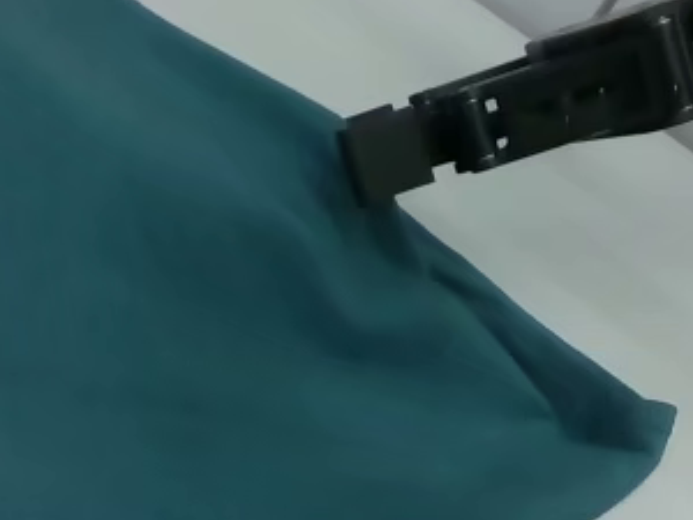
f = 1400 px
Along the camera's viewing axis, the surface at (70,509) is 26.0 cm out.
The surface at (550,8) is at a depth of 72.0 cm.
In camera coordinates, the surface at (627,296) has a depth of 51.0 cm.
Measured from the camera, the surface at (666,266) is 55.4 cm away.
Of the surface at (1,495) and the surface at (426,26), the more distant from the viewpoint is the surface at (426,26).
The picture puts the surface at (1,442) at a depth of 26.7 cm.
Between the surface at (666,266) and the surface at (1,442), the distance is 34.6 cm.
